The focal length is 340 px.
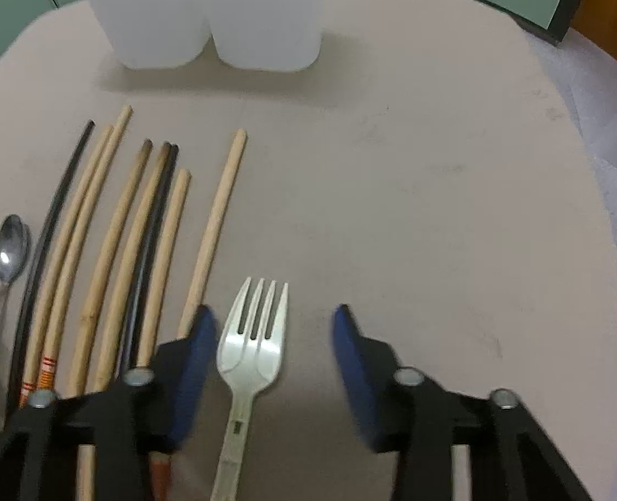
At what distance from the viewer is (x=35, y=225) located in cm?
14.1

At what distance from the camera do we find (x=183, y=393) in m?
0.078

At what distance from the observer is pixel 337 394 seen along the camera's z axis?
120 millimetres

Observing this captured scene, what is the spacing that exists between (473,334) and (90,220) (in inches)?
7.40

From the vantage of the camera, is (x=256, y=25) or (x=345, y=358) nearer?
(x=345, y=358)

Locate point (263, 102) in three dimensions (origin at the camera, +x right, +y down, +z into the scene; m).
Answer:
(-0.023, -0.081, 0.170)

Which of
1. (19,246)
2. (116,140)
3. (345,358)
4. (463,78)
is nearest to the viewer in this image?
(345,358)

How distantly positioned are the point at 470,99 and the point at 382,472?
20.5cm

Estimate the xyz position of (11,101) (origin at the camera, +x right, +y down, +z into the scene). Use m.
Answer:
(-0.251, -0.126, 0.180)

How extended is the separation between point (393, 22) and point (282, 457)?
0.278 metres

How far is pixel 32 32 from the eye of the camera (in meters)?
0.223

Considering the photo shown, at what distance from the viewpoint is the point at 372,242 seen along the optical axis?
0.143m

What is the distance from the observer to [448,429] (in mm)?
64

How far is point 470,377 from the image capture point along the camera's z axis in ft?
0.402

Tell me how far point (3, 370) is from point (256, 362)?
139mm

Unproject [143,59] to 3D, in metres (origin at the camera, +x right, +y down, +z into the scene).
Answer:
(-0.107, -0.126, 0.175)

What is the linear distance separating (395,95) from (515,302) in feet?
0.421

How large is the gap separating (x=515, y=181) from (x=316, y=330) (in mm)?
133

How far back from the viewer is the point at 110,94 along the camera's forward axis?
17.5 centimetres

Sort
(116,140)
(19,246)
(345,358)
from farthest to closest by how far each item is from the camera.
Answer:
(116,140) → (19,246) → (345,358)

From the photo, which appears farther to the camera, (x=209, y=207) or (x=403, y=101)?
(x=403, y=101)

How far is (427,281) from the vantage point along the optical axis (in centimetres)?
13.7

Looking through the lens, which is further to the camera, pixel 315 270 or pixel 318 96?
pixel 318 96
